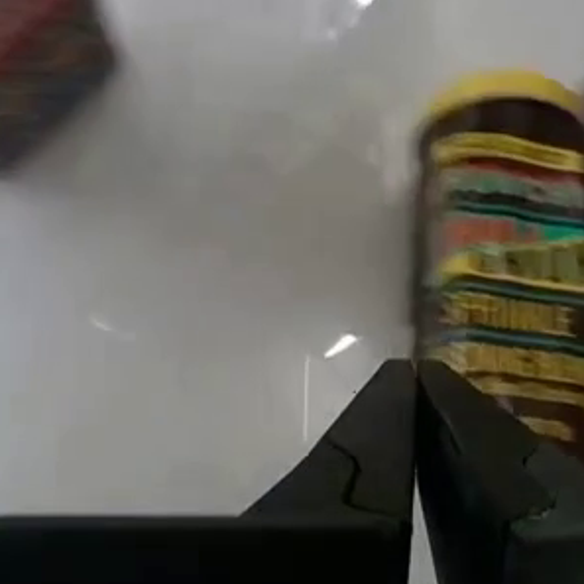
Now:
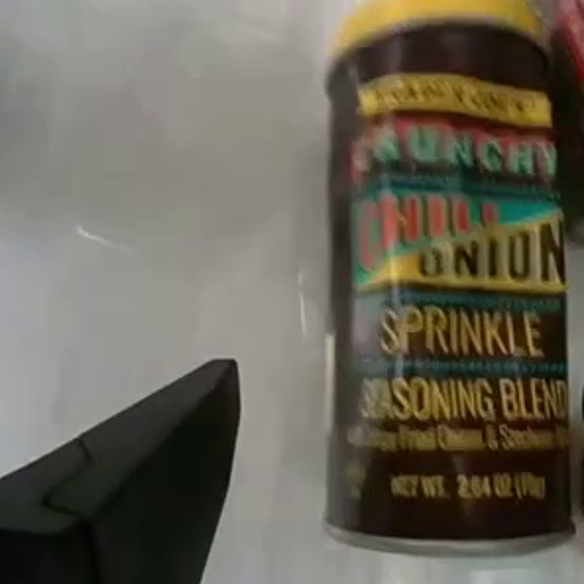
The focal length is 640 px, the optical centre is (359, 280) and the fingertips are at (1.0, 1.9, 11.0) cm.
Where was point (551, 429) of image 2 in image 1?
[578, 392]
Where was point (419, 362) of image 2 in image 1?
[474, 331]
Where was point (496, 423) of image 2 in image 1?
[532, 381]
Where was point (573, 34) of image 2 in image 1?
out of view
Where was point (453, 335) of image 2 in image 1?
[502, 315]
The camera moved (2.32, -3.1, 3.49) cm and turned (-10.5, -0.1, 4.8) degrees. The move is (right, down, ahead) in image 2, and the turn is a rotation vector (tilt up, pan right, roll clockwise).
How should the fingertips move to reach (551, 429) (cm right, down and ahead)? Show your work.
In image 1: (578, 392)
Lens distortion: small
With the camera's turn undone = (578, 392) rotated by (10.5, 0.1, -4.8) degrees = (580, 255)
Parallax in y = 255 − 429 = -174 px
Pixels from centre = 255 − 280 = -25 px
Depth = (focal length × move down − pixels from centre × move ahead) / parallax = (640 × (-3.1) − (-25) × 3.49) / (-174) = (-1984 − (-87.25)) / (-174) = -1896.75 / (-174) = 10.9 cm
Right of the camera = (x − centre x) × depth / focal length = (551 − 359) × 10.9 / 640 = 3.3 cm
Down from the camera = (y − centre y) × depth / focal length = (429 − 280) × 10.9 / 640 = 2.5 cm
Offset = (right, down, depth) − fingertips = (3.3, 2.5, 10.9) − (1.0, 1.9, 11.0) = (2.3, 0.6, -0.1) cm
Between the fingers? maybe
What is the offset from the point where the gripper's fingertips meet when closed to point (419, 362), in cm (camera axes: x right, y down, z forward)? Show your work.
In image 1: (474, 331)
Lens distortion: small
With the camera's turn undone = (474, 331) rotated by (10.5, 0.1, -4.8) degrees = (475, 204)
Parallax in y = 204 − 362 = -158 px
Pixels from centre = 204 − 280 = -76 px
Depth = (focal length × move down − pixels from centre × move ahead) / parallax = (640 × (-3.1) − (-76) × 3.49) / (-158) = (-1984 − (-265.24)) / (-158) = -1718.76 / (-158) = 10.9 cm
Right of the camera = (x − centre x) × depth / focal length = (419 − 359) × 10.9 / 640 = 1.0 cm
Down from the camera = (y − centre y) × depth / focal length = (362 − 280) × 10.9 / 640 = 1.4 cm
Offset = (right, down, depth) − fingertips = (1.0, 1.4, 10.9) − (1.0, 1.9, 11.0) = (0.0, -0.5, -0.1) cm
Between the fingers? yes
